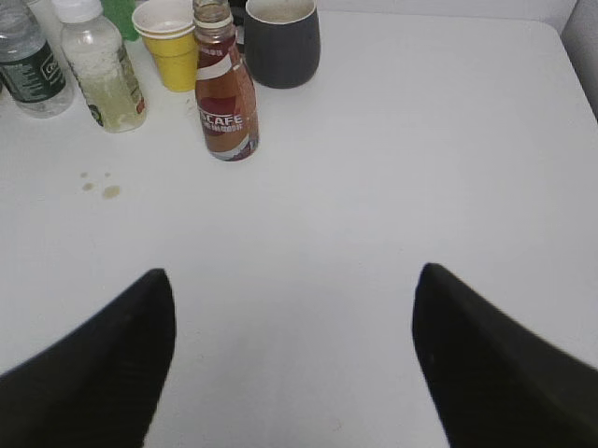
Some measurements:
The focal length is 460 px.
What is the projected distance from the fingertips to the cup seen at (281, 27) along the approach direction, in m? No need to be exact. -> 0.41 m ahead.
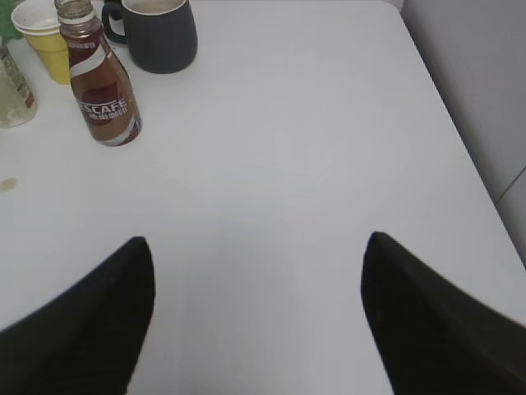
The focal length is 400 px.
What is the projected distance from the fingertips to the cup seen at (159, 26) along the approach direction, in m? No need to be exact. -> 0.41 m ahead.
